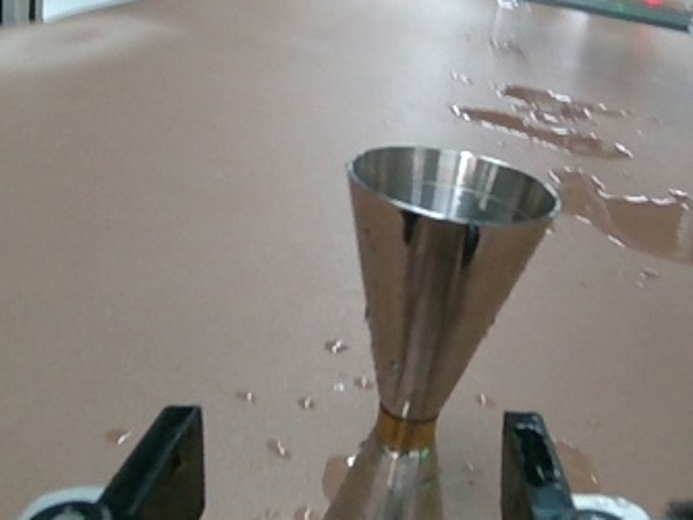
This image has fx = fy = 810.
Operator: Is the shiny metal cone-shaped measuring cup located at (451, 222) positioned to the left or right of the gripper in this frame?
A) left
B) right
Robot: B) right
